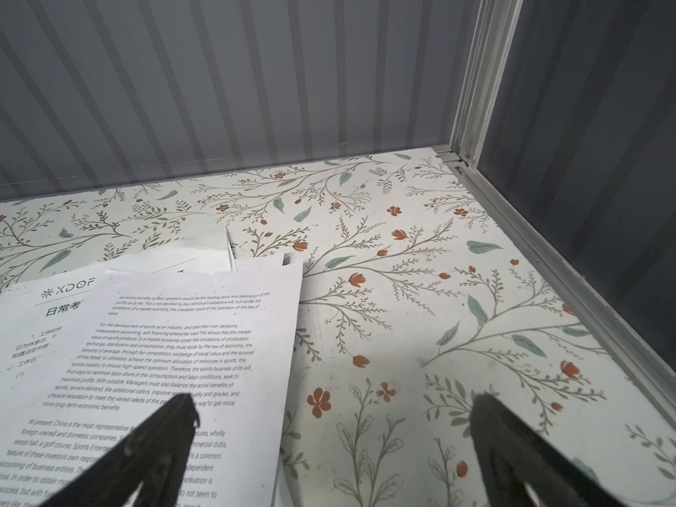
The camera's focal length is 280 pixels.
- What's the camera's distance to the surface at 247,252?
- Roughly 30.0 cm from the viewpoint.
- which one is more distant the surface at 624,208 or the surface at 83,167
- That's the surface at 83,167.
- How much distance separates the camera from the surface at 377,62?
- About 38.8 cm.
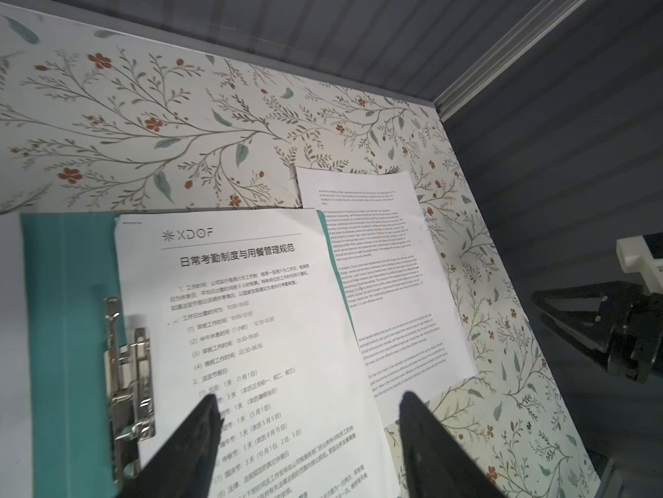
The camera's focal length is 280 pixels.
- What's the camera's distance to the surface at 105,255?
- Roughly 21.2 cm from the viewpoint.
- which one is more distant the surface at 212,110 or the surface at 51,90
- That's the surface at 212,110.
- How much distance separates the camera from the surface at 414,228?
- About 44.2 cm.
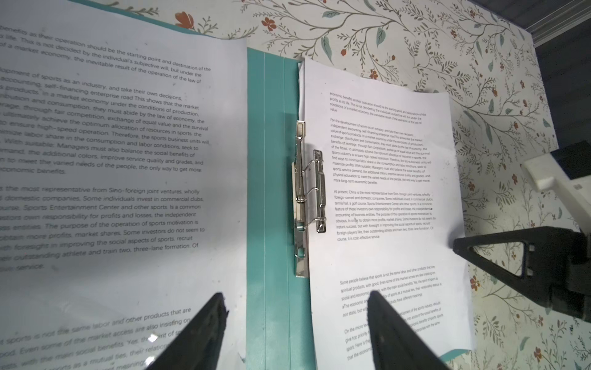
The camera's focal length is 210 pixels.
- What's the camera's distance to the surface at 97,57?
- Roughly 15.3 cm from the viewpoint.
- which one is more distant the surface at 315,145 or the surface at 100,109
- That's the surface at 315,145.
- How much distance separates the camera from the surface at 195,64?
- About 17.9 cm.
